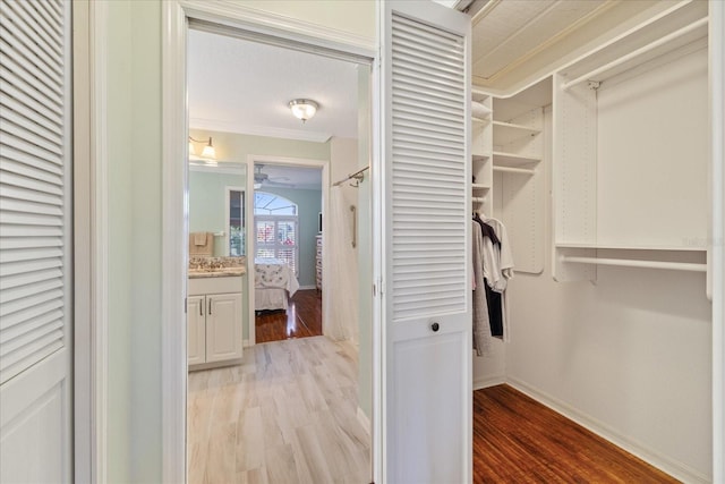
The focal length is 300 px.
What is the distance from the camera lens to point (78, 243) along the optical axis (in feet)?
2.71

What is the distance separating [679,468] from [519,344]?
3.47 ft

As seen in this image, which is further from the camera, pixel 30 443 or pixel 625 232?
pixel 625 232

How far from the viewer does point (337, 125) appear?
3346mm

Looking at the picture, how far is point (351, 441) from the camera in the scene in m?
1.83

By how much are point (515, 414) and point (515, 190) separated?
67.0 inches

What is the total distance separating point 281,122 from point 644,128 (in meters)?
3.03

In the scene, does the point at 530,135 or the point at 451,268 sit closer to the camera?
the point at 451,268

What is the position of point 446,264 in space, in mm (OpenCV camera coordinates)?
(374, 101, 1333)

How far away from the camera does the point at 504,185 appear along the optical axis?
2.59 m

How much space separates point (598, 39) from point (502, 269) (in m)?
1.53

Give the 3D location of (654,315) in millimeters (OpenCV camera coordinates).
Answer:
(1650, 416, 1699)

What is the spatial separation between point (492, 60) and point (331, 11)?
1551 mm

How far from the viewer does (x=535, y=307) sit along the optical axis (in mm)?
2422

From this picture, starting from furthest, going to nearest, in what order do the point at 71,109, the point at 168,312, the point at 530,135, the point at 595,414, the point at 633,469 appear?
the point at 530,135 → the point at 595,414 → the point at 633,469 → the point at 168,312 → the point at 71,109

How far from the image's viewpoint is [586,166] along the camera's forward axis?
75.8 inches

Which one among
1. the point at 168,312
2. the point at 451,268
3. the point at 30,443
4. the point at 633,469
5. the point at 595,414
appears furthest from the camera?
the point at 595,414

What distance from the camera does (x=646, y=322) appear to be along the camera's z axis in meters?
1.73

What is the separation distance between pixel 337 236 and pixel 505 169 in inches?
76.7

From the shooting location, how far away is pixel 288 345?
11.0ft

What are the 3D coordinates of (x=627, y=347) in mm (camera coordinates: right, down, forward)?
(1608, 640, 1826)

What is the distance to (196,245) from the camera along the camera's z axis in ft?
10.8

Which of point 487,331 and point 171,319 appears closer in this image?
point 171,319
